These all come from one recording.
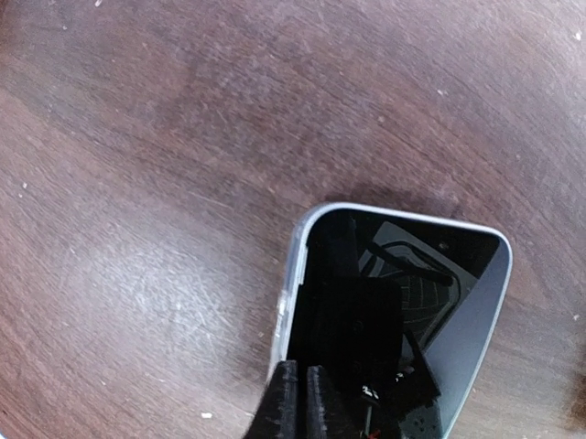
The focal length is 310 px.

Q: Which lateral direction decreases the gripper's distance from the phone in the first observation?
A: right
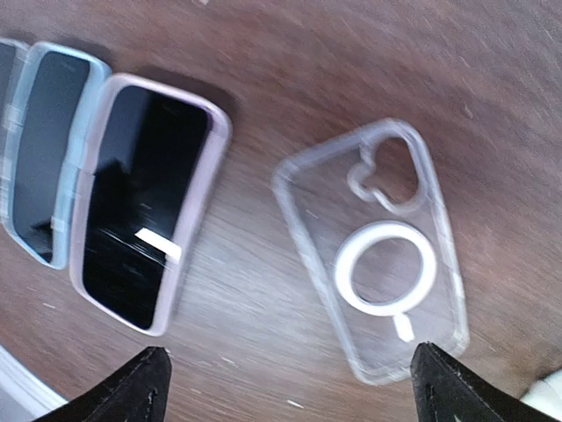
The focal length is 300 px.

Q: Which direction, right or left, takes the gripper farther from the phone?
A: right
